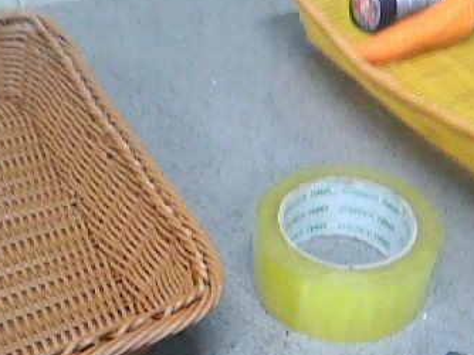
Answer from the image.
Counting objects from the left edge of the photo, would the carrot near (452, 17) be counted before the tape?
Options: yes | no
no
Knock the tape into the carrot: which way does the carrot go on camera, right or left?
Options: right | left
right
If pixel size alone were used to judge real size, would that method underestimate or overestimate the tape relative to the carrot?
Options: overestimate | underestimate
overestimate
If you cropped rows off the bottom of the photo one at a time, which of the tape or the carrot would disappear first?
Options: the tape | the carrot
the tape
